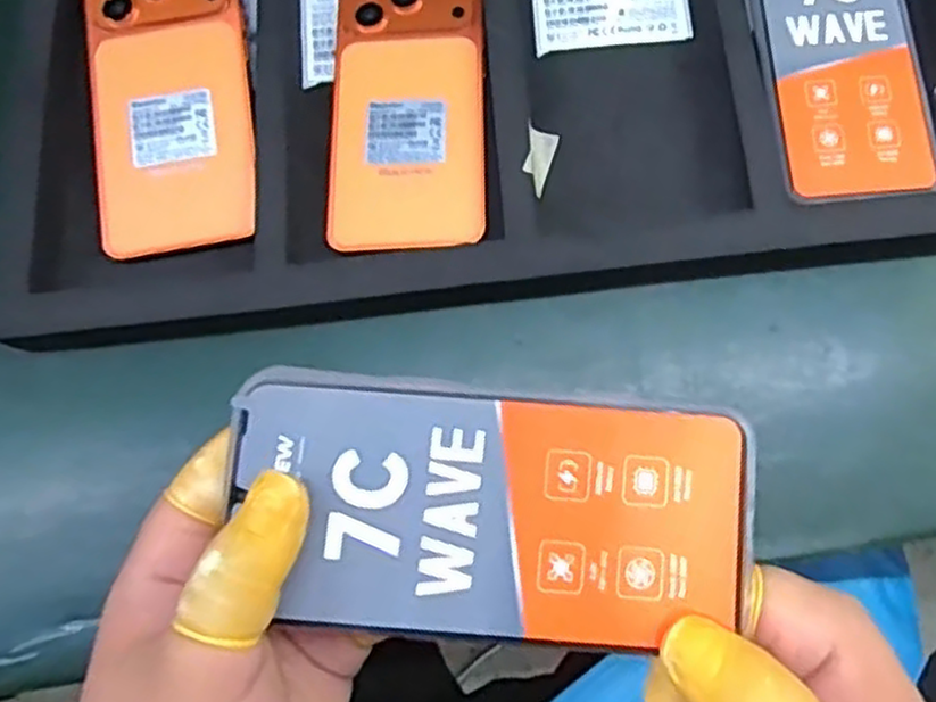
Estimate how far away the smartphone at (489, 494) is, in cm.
25.8
